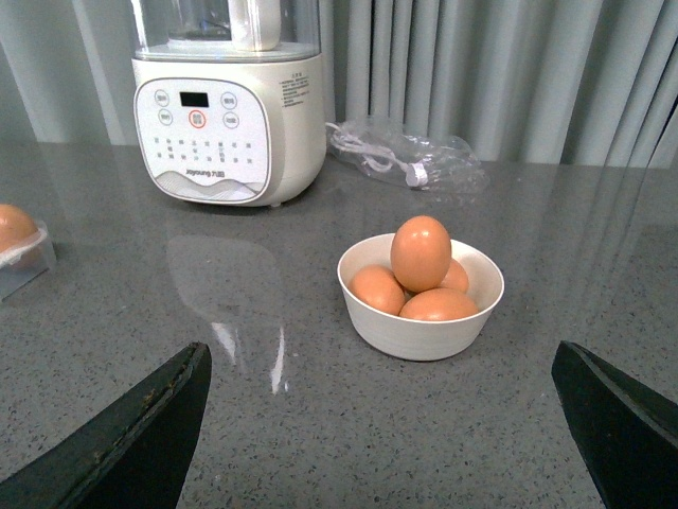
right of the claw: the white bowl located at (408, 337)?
Yes
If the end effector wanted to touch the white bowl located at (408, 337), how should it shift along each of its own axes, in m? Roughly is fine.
0.04 to the right, 0.11 down and 0.13 forward
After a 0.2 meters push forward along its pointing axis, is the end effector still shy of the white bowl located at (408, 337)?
No
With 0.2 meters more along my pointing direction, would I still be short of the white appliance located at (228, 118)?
Yes
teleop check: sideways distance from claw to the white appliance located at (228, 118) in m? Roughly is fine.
0.12 to the left
